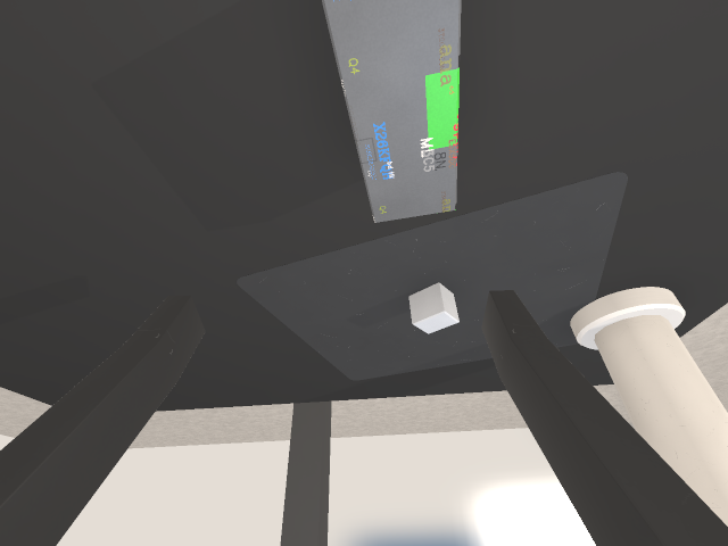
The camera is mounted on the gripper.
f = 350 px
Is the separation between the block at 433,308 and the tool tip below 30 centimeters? yes
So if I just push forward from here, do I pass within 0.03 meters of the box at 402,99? no
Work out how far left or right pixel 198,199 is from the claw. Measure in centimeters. left 9.8 centimeters
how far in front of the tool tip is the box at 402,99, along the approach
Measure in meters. around 0.044 meters
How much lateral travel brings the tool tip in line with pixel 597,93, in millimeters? right 121 millimeters
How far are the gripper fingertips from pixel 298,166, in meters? around 0.116 meters
